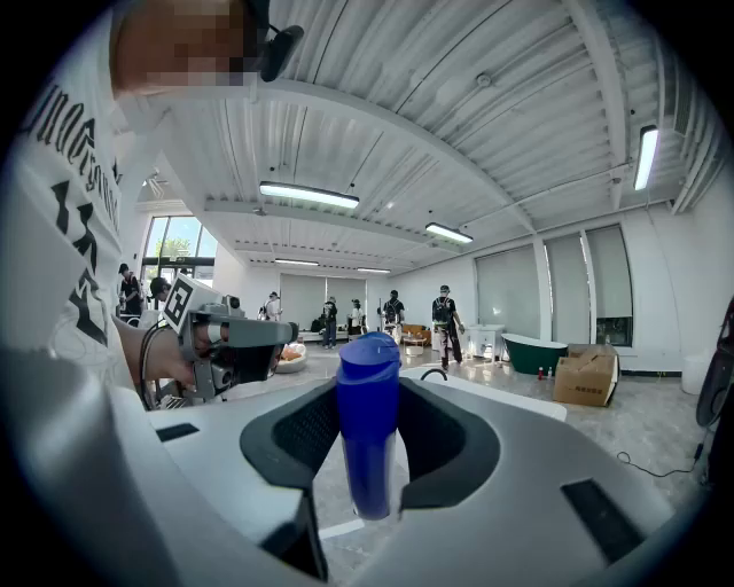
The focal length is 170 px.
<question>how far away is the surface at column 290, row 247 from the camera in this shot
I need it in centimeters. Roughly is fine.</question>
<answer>432 centimeters</answer>
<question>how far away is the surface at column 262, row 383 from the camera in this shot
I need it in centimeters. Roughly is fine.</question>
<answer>241 centimeters</answer>
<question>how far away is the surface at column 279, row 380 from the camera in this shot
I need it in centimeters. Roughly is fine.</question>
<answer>266 centimeters</answer>
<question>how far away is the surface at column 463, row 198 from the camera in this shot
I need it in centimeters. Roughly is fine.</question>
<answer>232 centimeters</answer>
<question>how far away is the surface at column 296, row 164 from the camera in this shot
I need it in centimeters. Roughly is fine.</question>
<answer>168 centimeters</answer>
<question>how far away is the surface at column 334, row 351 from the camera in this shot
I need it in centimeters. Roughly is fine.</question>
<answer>486 centimeters</answer>
